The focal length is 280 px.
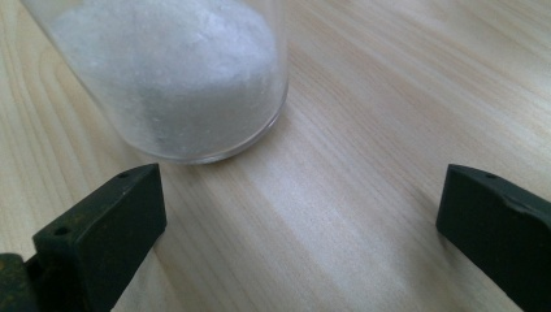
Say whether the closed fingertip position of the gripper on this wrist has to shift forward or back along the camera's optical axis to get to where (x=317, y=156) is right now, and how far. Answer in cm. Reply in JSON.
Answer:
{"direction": "forward", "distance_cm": 4.5}

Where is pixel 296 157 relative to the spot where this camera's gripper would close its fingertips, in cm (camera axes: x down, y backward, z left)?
(-0.8, -4.4, -0.4)

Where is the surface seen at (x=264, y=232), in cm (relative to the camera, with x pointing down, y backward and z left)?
(3.7, -13.8, 0.5)

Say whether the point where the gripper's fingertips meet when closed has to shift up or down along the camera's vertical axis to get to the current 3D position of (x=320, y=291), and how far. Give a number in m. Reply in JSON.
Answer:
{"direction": "down", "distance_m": 0.052}

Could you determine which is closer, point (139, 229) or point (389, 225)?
point (139, 229)

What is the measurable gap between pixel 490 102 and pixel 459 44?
0.167ft

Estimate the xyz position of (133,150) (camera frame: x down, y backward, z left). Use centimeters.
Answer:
(-0.4, -15.9, 8.0)

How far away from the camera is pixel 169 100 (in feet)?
0.344

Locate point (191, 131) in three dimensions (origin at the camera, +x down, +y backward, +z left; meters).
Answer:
(-0.011, -0.121, 0.035)

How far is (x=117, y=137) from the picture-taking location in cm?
16.3

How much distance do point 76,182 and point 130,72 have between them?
0.090m

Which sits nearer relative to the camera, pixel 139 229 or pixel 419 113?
pixel 139 229

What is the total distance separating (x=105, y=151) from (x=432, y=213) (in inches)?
7.02

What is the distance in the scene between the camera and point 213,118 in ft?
0.389

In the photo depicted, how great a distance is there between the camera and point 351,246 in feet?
0.440

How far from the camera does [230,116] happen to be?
12.2 cm

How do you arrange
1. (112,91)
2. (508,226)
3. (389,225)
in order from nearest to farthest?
(508,226) → (112,91) → (389,225)

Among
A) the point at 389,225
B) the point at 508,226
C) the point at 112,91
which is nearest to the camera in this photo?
the point at 508,226

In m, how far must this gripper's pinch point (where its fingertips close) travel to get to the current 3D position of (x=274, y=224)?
0.038

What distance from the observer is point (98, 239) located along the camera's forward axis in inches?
2.60

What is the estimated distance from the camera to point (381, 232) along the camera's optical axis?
0.137 m

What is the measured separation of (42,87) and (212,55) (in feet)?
0.499

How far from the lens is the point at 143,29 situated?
8.6 cm

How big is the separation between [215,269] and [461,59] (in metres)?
0.204

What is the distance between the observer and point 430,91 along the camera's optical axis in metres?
0.178

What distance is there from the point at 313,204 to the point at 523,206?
0.085m
